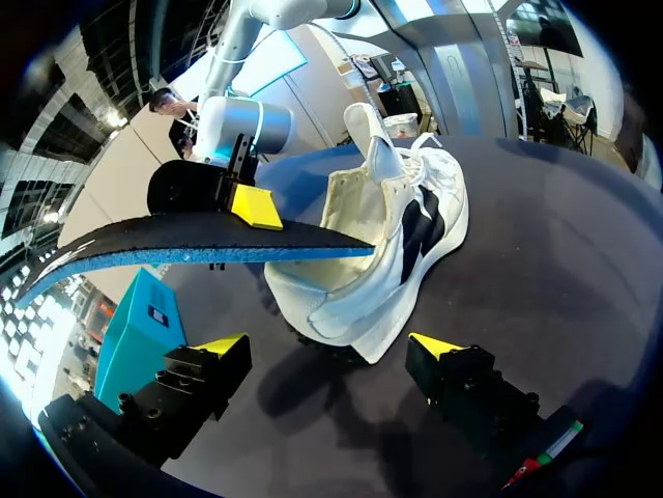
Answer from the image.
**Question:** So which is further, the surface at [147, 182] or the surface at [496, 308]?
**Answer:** Between the surface at [147, 182] and the surface at [496, 308], the one lying at greater depth is the surface at [147, 182].

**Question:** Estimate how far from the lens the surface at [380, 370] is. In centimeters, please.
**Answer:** The surface at [380, 370] is at a depth of 17.6 cm.

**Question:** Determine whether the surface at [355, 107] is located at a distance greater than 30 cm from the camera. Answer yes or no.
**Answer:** no

